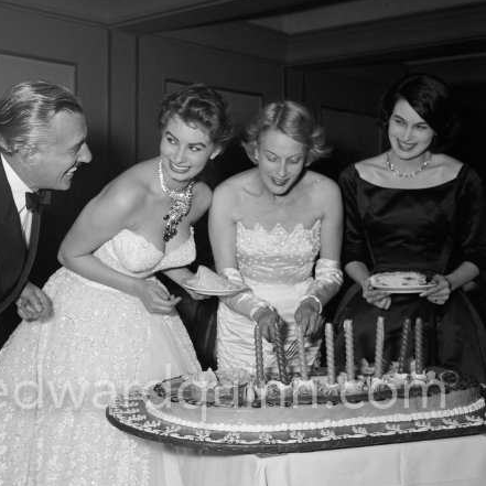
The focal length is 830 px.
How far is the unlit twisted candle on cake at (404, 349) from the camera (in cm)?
263.3
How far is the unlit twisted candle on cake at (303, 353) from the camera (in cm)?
246.7
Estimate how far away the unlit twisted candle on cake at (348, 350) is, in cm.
247.1
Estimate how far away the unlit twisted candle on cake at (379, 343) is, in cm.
254.5
